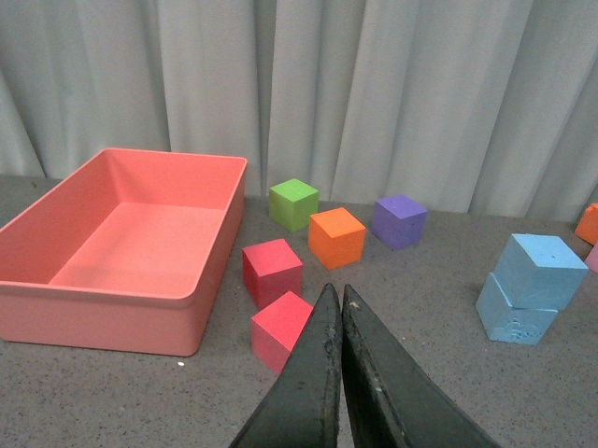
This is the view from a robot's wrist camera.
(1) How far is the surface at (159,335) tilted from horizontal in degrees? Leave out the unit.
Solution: 85
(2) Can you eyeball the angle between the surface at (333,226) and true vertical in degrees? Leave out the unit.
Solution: 88
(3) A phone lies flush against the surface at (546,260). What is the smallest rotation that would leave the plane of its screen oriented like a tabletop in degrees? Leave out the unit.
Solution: 3
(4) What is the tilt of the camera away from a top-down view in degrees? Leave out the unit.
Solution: 57
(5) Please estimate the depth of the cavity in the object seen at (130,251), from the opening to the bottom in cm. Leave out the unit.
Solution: 10
